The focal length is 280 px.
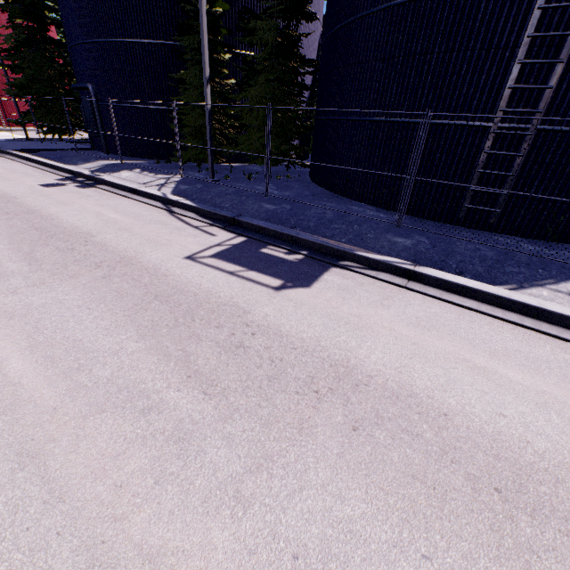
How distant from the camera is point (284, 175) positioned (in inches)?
599

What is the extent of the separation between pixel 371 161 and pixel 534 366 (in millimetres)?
8962

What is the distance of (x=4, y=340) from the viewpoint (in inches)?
147

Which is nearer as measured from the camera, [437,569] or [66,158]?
[437,569]

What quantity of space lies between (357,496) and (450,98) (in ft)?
34.2

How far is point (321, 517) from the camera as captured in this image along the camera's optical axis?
7.48 ft

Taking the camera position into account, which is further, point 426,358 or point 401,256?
point 401,256

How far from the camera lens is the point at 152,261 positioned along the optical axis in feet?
19.8

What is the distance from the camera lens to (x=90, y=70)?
694 inches

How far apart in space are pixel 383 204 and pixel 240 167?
10.6m

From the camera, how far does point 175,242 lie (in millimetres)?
7008

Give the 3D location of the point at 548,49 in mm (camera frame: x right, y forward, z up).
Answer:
(6507, 7047, 5825)

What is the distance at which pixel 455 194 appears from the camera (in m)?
9.23

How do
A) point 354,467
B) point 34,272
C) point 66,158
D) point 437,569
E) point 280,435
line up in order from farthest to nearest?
1. point 66,158
2. point 34,272
3. point 280,435
4. point 354,467
5. point 437,569

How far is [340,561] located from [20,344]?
435 cm

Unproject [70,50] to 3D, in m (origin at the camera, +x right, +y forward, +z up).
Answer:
(-13.96, 18.58, 15.30)

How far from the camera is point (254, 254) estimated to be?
22.0 ft

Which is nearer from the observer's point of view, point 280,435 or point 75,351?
point 280,435

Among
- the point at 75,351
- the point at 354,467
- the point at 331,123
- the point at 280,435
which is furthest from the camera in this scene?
the point at 331,123

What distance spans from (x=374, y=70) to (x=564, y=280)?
28.5 feet

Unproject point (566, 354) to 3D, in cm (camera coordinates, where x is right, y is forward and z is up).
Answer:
(420, 424, -104)

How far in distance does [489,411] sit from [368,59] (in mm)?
11569

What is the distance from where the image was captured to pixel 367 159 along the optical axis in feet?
35.9
